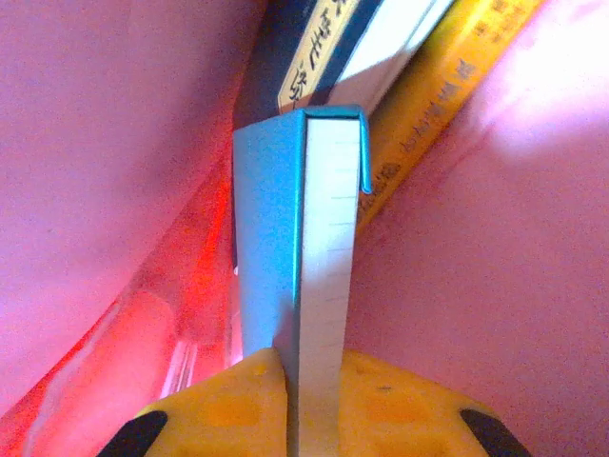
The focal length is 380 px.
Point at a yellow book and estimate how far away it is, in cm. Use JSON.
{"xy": [466, 43], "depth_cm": 8.8}
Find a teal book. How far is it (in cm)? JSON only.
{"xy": [301, 161], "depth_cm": 6.1}
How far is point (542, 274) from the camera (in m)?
0.08
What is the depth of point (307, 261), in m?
0.07
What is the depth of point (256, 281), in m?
0.10
